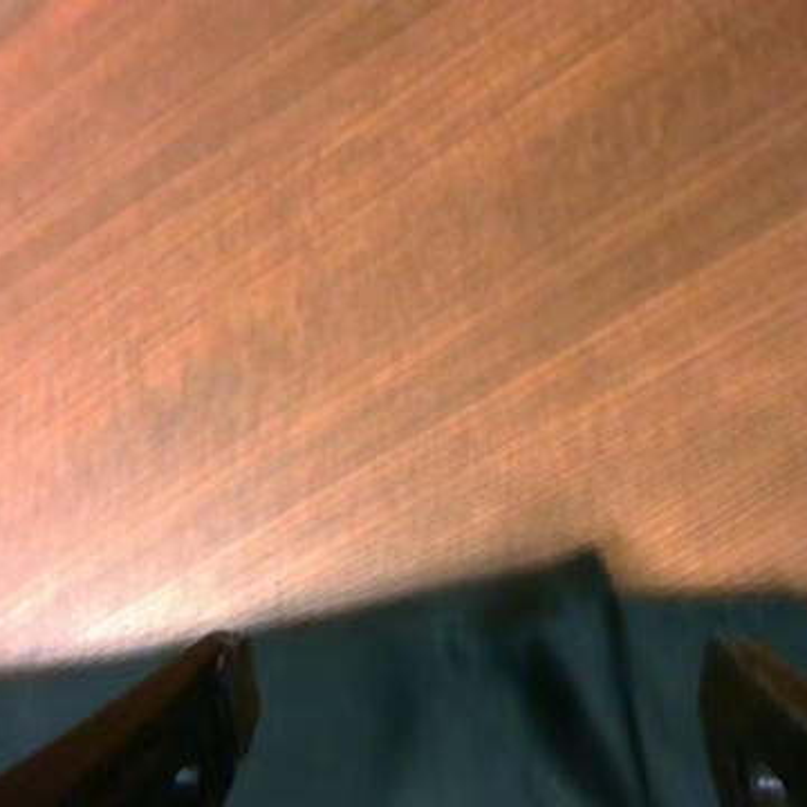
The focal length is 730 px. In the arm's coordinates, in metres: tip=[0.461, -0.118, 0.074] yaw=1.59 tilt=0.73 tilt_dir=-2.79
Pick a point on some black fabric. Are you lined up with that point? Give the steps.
Black fabric: at (496, 691)
Spot straight below the gripper: (575, 633)
Gap right in the picture ≈ -0.020 m
Gap up in the picture ≈ -0.014 m
Picture right, in the arm's axes = (cos(yaw), sin(yaw)) = (cos(1.59), sin(1.59)) = (-0.019, 1.000)
Picture up, in the arm's axes = (-sin(yaw), cos(yaw)) = (-1.000, -0.019)
Move = gap right × picture right + gap up × picture up = -0.020 × (-0.019, 1.000) + (-0.014) × (-1.000, -0.019) = (0.014, -0.020) m
New position = tip + move = (0.461, -0.118) + (0.014, -0.020) = (0.475, -0.138) m
Length of the move = √(0.014² + (-0.020)²) = 0.024 m
Lined up (within 0.02 m)? 0.024 ≥ 0.02, so no
